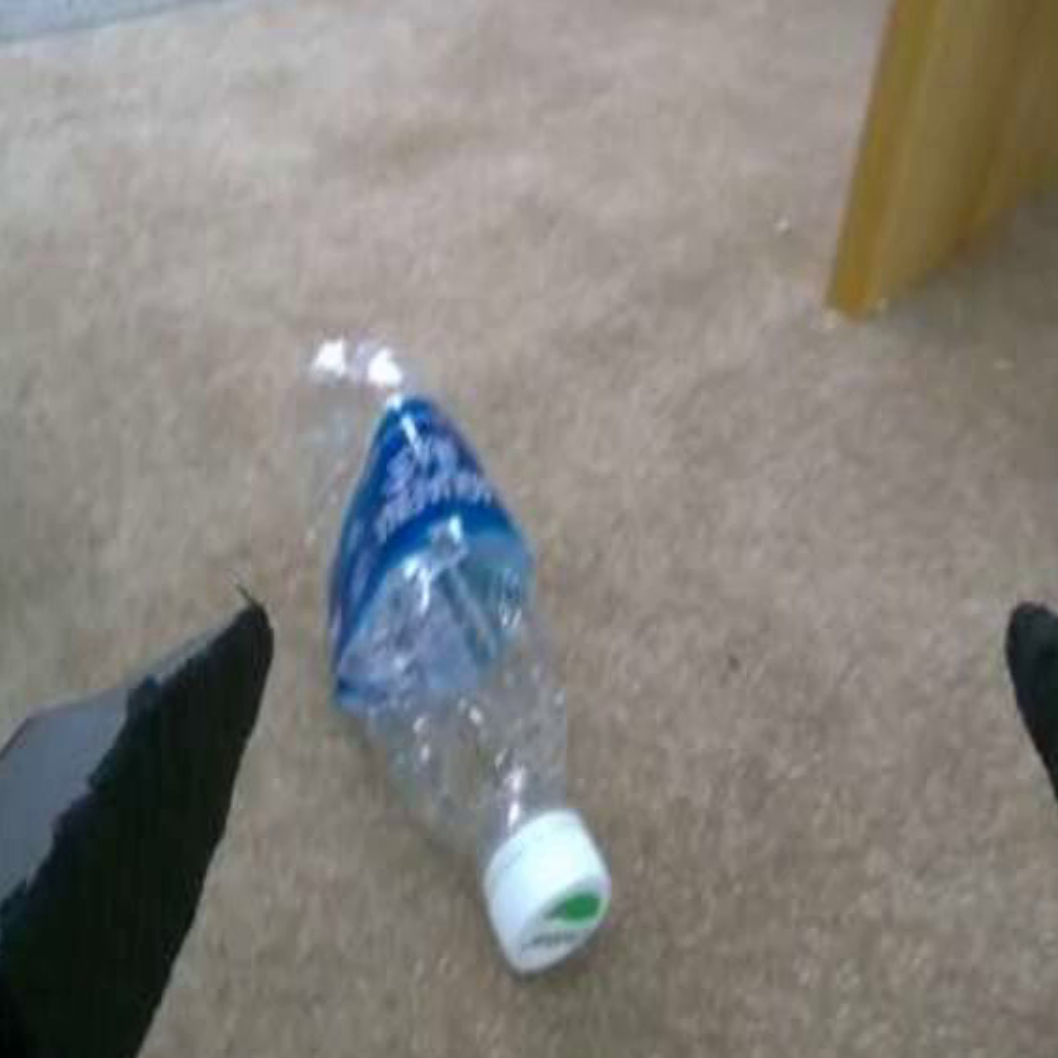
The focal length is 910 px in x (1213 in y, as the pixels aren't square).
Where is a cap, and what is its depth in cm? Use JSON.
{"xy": [544, 875], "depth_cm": 23.7}
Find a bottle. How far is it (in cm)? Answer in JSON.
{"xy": [438, 655], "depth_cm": 28.0}
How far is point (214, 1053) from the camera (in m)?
0.231
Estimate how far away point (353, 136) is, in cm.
59.5
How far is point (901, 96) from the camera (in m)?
0.453
